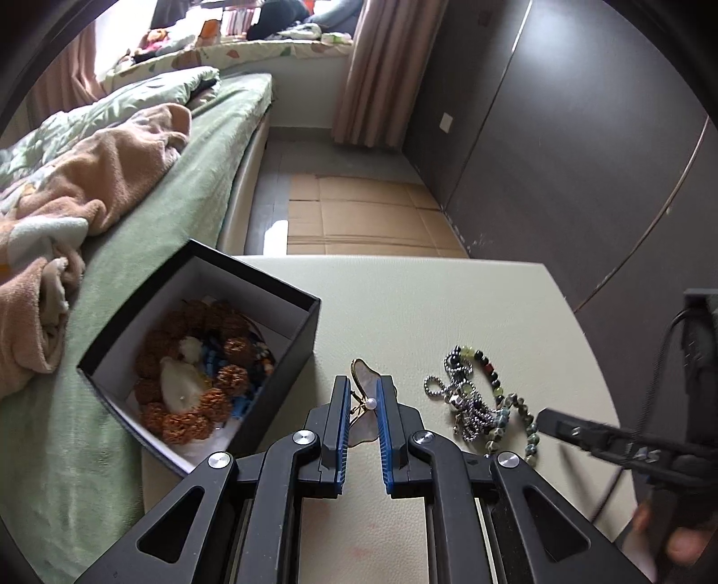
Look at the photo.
| depth at point (187, 135) (centimetres) | 36.6 |
| cream table pixel | (404, 306) |
| lens-to-point (455, 286) distance (centimetres) | 25.7 |
